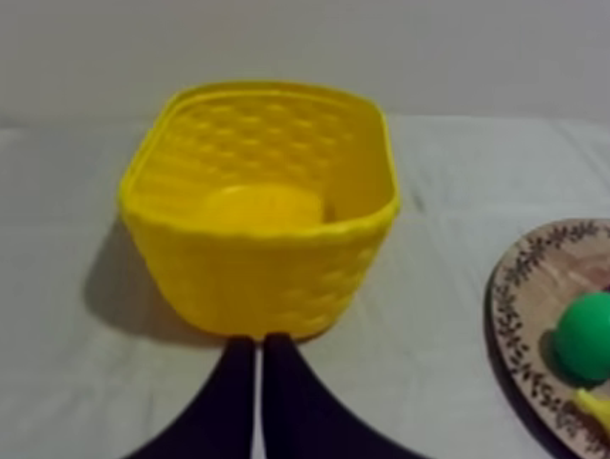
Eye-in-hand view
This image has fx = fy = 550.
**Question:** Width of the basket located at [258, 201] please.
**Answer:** Roughly 7 inches

